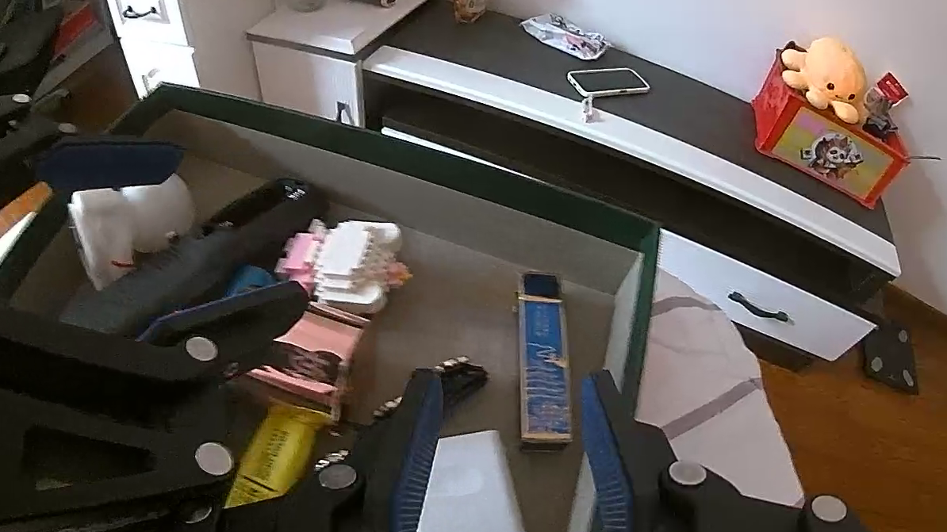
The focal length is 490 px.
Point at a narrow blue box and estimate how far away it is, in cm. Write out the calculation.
Location: (546, 361)
Edge pixels: (518, 360), (568, 359)
Apparent size = √((568 - 518)² + (360 - 359)²) = 50 px
Physical size ≈ 2.1 cm
Depth = focal length · physical size / apparent size = 490 · 2.1 / 50 = 20.6 cm
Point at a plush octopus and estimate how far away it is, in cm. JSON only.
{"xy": [830, 71], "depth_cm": 72.3}
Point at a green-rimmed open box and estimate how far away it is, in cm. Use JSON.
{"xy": [438, 170], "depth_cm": 21.1}
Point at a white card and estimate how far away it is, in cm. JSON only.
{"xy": [469, 503], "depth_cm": 15.2}
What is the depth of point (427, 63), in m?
0.88
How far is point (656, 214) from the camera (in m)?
0.90
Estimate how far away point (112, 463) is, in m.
0.06
